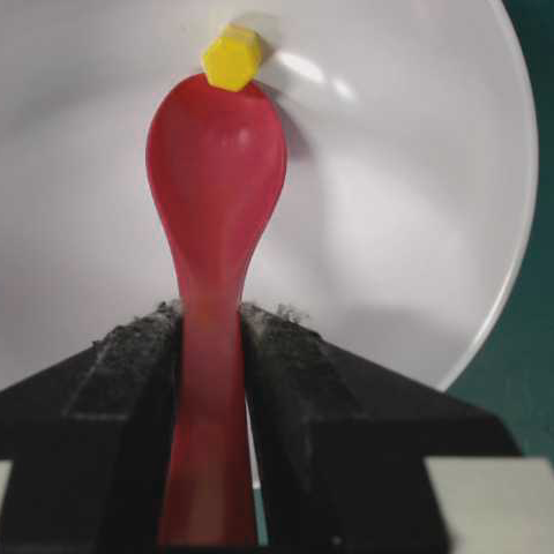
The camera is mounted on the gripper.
Operator: Would the tiny yellow hexagonal prism block at (233, 58) make it through a 2 inches-wide passage? Yes or no?
Robot: yes
Operator: In this picture, how far from the camera is the tiny yellow hexagonal prism block at (233, 58)? A rough figure will do.
Robot: about 8 inches
